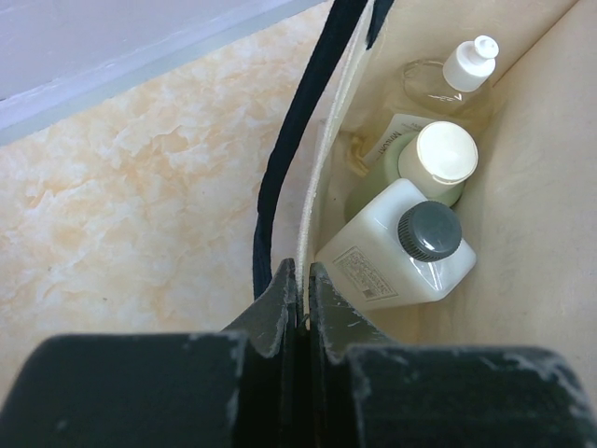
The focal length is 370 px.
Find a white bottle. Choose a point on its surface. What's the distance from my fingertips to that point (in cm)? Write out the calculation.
Where the fingertips would meet: at (305, 271), depth ≈ 14.9 cm
White bottle: at (401, 254), depth ≈ 21.7 cm
Ahead = object depth - fingertip depth = 21.7 - 14.9 = 6.8 cm
Right of the fingertips ≈ 5.8 cm
Down from the fingertips ≈ -0.1 cm
Total distance = √(ahead² + right² + down²) = √(6.8² + 5.8² + (-0.1)²) = 8.9 cm
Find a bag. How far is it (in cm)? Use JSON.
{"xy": [525, 209], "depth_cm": 21.9}
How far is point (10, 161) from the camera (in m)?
0.356
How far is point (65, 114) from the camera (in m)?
0.378
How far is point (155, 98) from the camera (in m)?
0.399
